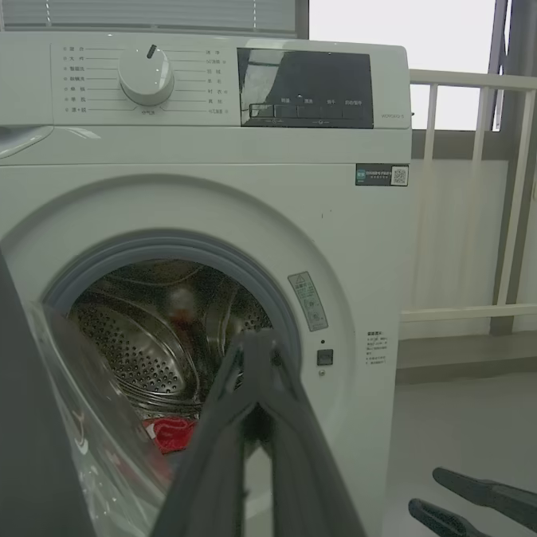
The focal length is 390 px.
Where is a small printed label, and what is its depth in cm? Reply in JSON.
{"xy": [374, 174], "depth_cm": 44.8}
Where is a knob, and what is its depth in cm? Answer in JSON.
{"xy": [145, 66], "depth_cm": 39.1}
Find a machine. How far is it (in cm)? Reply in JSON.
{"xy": [183, 160], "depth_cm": 41.9}
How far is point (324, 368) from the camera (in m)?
0.509
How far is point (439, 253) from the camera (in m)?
1.460
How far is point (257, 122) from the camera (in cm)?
42.5
